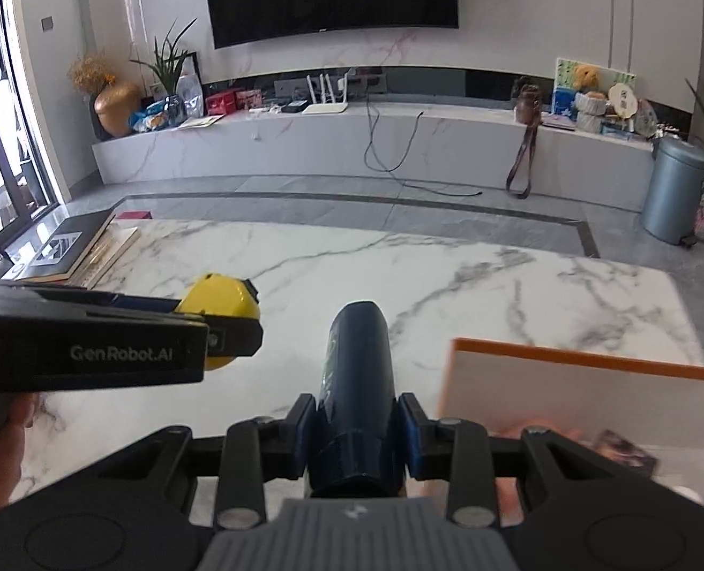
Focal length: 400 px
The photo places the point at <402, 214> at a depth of 1.47 m.
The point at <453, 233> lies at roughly 1.34 m from the camera.
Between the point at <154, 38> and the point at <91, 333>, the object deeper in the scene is the point at <154, 38>.
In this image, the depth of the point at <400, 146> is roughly 1.61 m.
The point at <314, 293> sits 0.50 m from the camera.
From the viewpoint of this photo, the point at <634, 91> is 1.31 m away.
